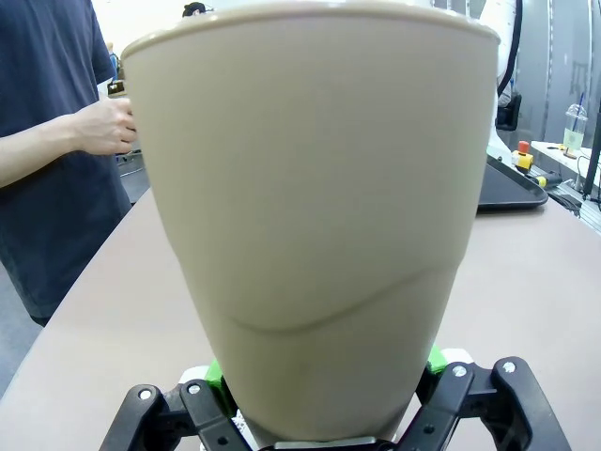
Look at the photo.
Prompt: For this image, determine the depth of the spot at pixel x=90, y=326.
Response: 0.215m

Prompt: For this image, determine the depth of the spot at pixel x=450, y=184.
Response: 0.054m

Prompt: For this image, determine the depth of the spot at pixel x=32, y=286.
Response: 0.437m

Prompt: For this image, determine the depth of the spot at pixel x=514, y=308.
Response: 0.222m

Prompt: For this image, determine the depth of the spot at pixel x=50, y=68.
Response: 0.387m

